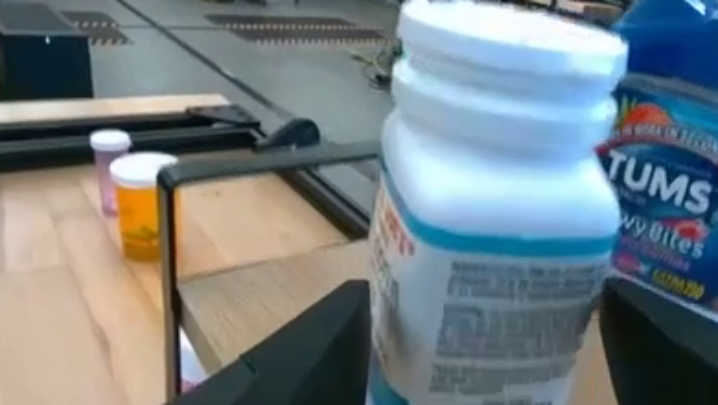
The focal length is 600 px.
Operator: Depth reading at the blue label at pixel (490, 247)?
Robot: 9.0 cm
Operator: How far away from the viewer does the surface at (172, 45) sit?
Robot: 418.0 cm
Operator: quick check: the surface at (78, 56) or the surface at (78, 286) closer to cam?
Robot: the surface at (78, 286)
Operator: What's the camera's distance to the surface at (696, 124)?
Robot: 13.4 cm
